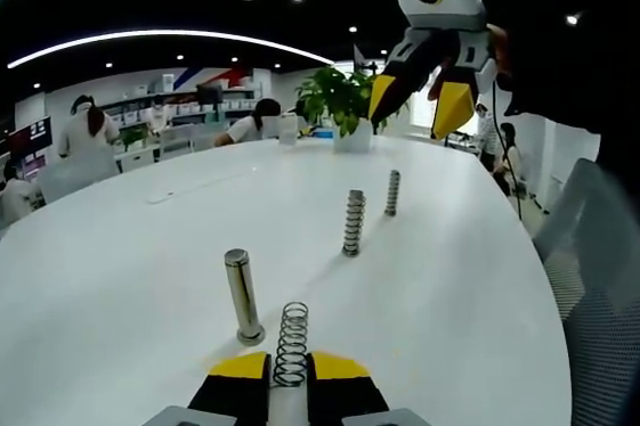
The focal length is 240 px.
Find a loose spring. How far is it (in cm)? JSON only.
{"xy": [291, 346], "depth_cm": 12.8}
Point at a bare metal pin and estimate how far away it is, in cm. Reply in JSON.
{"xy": [239, 295], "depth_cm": 11.5}
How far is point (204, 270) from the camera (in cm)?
19.8
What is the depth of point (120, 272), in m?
0.193
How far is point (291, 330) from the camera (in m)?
0.140
